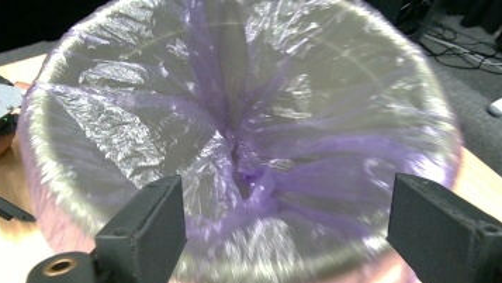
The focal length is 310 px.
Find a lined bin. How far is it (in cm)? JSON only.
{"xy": [243, 141], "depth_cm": 29.6}
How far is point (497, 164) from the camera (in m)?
1.24
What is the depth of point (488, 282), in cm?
6.6
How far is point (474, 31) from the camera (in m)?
1.75
